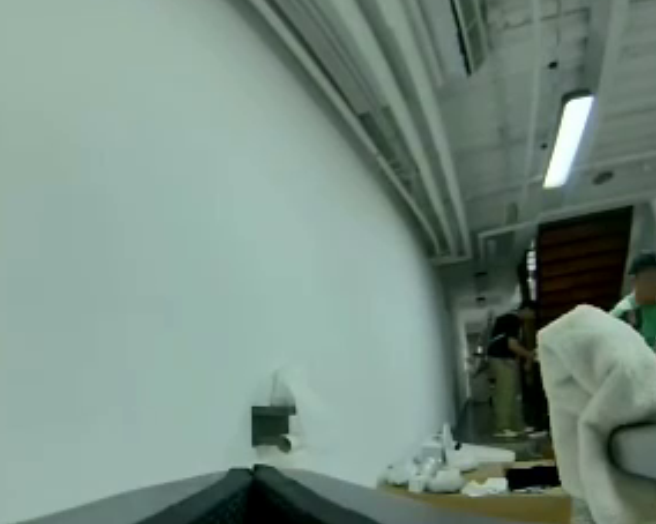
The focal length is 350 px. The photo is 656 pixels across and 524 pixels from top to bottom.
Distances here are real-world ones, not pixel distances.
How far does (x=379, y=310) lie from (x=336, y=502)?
1853 millimetres

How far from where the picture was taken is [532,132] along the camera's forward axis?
2.518 m

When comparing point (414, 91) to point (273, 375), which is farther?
point (414, 91)

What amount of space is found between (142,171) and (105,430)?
478mm

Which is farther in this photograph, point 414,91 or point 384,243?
point 384,243

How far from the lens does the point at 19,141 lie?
377 millimetres

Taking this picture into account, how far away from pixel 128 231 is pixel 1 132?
10.41 inches

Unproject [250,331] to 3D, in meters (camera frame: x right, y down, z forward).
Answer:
(-0.184, 0.169, 0.823)

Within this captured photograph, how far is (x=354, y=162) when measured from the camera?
2.042 m

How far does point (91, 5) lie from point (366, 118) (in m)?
1.740

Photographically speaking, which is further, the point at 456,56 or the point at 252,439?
the point at 456,56

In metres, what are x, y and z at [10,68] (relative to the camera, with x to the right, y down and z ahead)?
(-0.466, -0.325, 0.368)

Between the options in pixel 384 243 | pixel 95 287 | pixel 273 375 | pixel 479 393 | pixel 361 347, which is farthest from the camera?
pixel 479 393

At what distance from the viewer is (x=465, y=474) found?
1.609 m

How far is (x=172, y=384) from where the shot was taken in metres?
0.566

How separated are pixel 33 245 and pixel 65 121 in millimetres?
231

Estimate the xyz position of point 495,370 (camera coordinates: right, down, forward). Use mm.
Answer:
(2154, 1313, 4286)

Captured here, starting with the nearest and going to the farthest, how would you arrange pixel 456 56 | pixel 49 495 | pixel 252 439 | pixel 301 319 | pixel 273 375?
pixel 49 495, pixel 252 439, pixel 273 375, pixel 301 319, pixel 456 56

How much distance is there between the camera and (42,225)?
397 mm

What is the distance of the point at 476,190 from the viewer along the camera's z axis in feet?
11.685

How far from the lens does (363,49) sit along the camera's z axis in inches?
58.07

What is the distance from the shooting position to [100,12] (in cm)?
55.6

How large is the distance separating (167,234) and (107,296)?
193 mm
